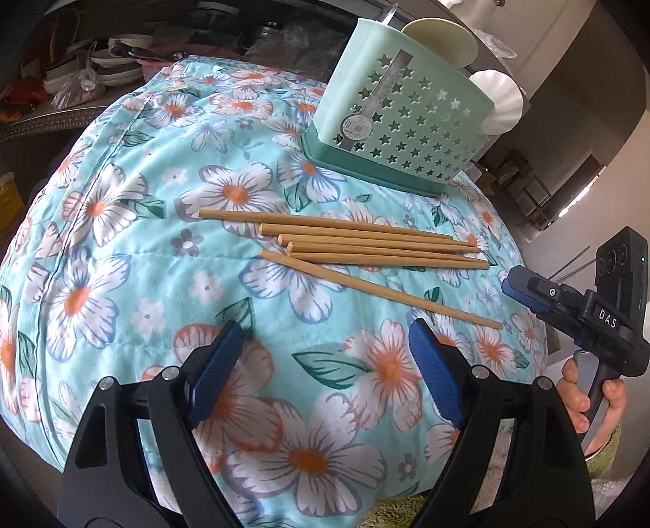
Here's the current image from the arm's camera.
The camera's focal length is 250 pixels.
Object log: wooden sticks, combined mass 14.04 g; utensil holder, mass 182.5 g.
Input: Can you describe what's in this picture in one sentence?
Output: Several wooden sticks lie beside a pale green utensil holder on a blue floral cloth, with your black gripper jaws in front and a person's hand holding another black gripper device at the right.
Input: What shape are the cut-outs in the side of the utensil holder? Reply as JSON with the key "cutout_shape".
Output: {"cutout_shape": "star"}
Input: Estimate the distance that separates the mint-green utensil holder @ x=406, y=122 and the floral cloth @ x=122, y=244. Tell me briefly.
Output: Straight line: 0.227 m.
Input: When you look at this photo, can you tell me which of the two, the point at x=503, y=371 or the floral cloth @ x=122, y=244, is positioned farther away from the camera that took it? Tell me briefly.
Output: The point at x=503, y=371 is farther.
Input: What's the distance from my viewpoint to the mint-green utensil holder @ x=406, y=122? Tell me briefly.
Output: Estimated at 0.184 m.
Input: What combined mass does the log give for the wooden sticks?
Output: 14.04 g
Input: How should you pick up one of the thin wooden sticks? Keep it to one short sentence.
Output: Close your jaws gently across the middle of a single stick and lift it straight up.
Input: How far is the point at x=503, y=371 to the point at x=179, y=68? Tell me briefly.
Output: 0.552 m or so.
